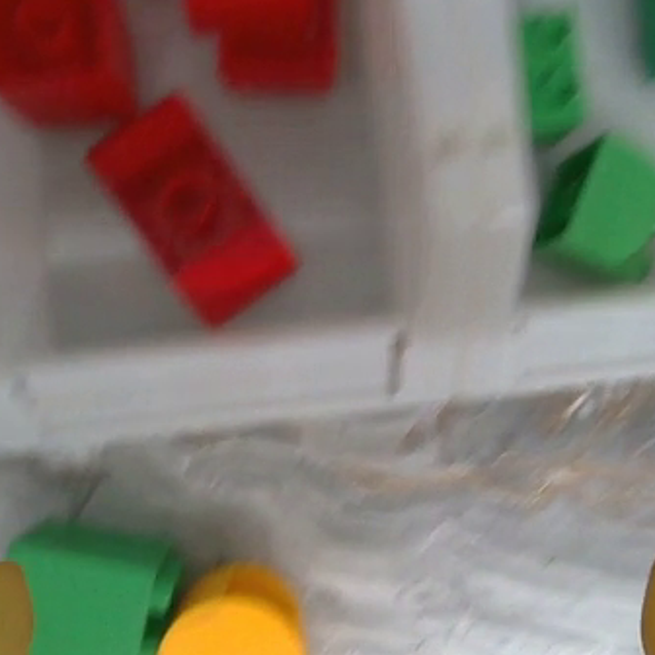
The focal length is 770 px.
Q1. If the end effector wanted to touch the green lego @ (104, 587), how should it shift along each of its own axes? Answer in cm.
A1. 5.8 cm left / 7.4 cm down / 7.6 cm forward

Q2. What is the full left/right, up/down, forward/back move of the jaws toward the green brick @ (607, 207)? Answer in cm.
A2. 7.3 cm right / 1.0 cm up / 12.8 cm forward

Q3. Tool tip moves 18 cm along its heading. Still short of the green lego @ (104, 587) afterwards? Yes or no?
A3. No

